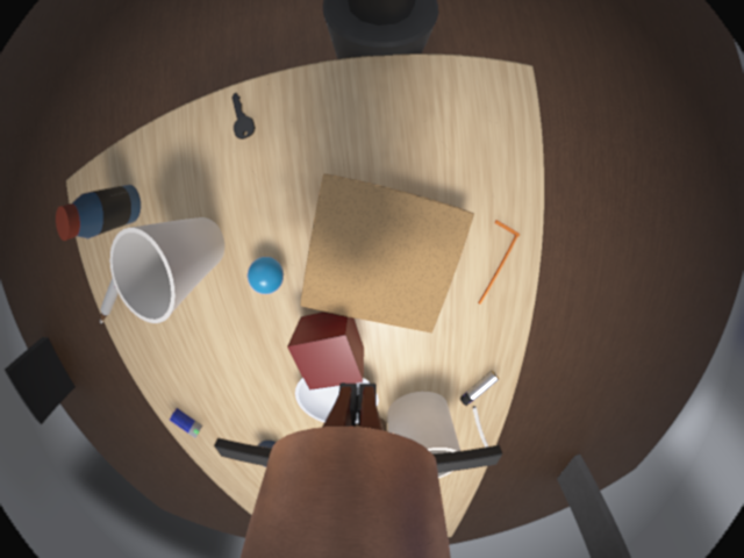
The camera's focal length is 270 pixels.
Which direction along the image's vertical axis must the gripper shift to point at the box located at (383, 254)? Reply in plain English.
In the picture, up.

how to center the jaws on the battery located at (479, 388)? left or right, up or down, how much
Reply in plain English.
5 in to the right and 4 in down, then it's aligned.

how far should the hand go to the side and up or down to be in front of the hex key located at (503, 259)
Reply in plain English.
Translate 5 in to the right and 2 in up.

